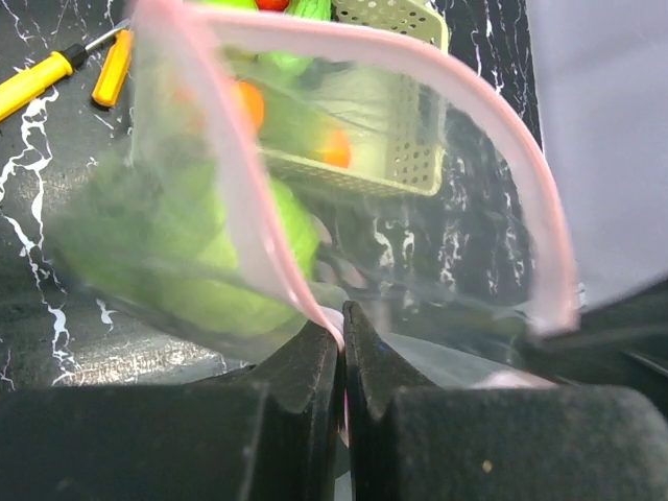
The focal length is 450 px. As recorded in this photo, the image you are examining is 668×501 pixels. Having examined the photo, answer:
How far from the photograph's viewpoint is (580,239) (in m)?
0.79

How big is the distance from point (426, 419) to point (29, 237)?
1.325 feet

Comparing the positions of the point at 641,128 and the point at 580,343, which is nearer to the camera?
the point at 580,343

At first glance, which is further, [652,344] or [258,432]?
[652,344]

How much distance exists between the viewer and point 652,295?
0.17 metres

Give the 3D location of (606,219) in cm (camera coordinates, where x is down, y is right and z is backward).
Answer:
(-5.2, 46.1, -74.4)

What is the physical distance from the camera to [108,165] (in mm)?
383

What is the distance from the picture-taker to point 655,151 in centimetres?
66.9

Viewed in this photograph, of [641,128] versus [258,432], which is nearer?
[258,432]

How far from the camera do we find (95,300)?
1.238ft

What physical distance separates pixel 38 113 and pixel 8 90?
2.5 centimetres

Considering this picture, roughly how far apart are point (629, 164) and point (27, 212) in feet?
2.62

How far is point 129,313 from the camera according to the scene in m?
0.39

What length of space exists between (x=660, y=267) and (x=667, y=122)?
221mm

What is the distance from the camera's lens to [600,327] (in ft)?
0.54

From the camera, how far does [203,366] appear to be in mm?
424

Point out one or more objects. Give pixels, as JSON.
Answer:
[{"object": "pink zipper", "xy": [245, 198]}]

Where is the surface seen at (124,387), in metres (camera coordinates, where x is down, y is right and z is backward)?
(0.010, -0.015, -0.033)
